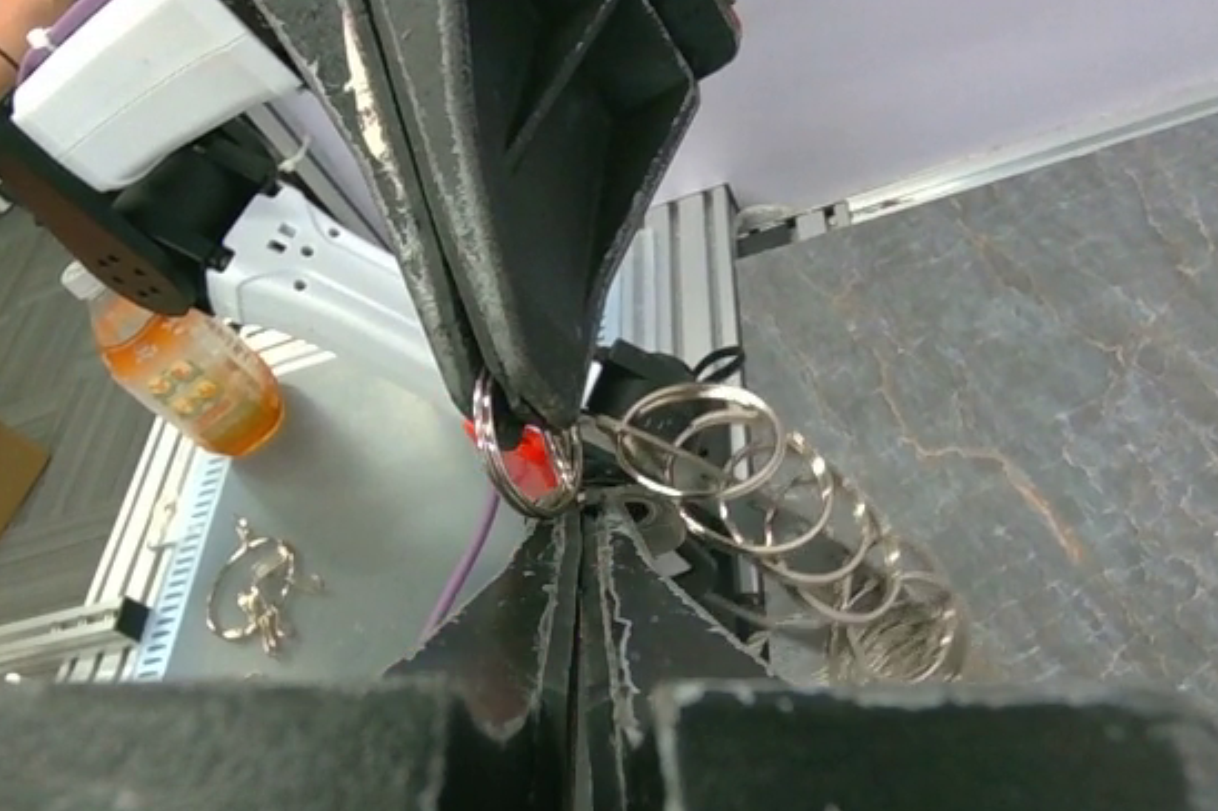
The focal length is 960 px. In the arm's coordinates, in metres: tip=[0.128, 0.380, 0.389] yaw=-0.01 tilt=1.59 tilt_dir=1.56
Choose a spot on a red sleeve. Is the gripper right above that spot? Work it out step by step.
Red sleeve: pixel (538, 461)
Spot straight below the gripper: (583, 508)
Error right in the image: about 0.003 m
Error up in the image: about -0.007 m, after correcting for the viewing angle (in raw pixels, the point is above the landing spot)
Image right, in the arm's axes = (cos(yaw), sin(yaw)) = (cos(-0.01), sin(-0.01)) = (1.000, -0.010)
Image up, in the arm's axes = (-sin(yaw), cos(yaw)) = (0.010, 1.000)
Move = error right * image right + error up * image up = 0.003 * (1.000, -0.010) + (-0.007) * (0.010, 1.000) = (0.003, -0.007) m
New position = tip + move = (0.128, 0.380) + (0.003, -0.007) = (0.131, 0.373) m
Length of the move = sqrt(0.003^2 + (-0.007)^2) = 0.008 m
Lined up (within 0.02 m)? 0.008 < 0.02, so yes
